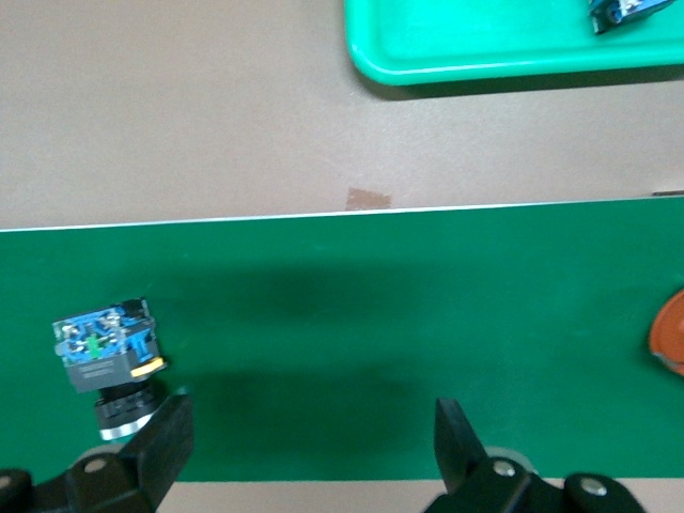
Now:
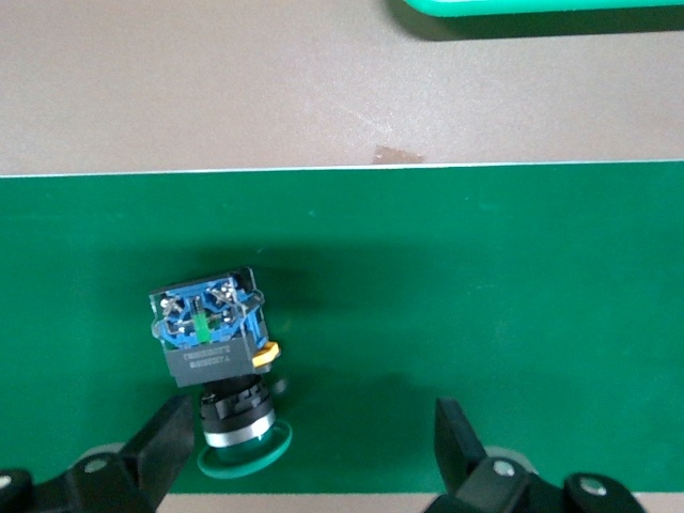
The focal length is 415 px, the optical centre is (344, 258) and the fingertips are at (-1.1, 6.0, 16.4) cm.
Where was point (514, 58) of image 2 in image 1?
[463, 112]
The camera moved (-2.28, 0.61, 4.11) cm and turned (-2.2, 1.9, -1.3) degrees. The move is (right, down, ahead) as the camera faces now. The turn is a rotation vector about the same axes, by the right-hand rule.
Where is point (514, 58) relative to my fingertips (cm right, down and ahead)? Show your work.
In image 1: (463, 112)
Lens distortion: small
With the camera's turn undone = (463, 112) rotated by (2.2, -1.9, 1.3) degrees = (453, 98)
Disparity in x = 453 − 514 = -61 px
Pixels from centre = 453 − 344 = 109 px
Depth = (focal length × move right − pixels from centre × move ahead) ÷ disparity = (415 × (-2.28) − 109 × 4.11) ÷ (-61) = (-946.2 − 447.99) ÷ (-61) = -1394.19 ÷ (-61) = 22.9 cm
Right of the camera = (x − centre x) × depth ÷ focal length = (514 − 344) × 22.9 ÷ 415 = 9.4 cm
Down from the camera = (y − centre y) × depth ÷ focal length = (58 − 258) × 22.9 ÷ 415 = -11.0 cm
From the fingertips = (right, down, depth) − fingertips = (9.4, -11.0, 22.9) − (-1.1, 6.0, 16.4) = (10.5, -17.0, 6.5) cm
Between the fingers? no
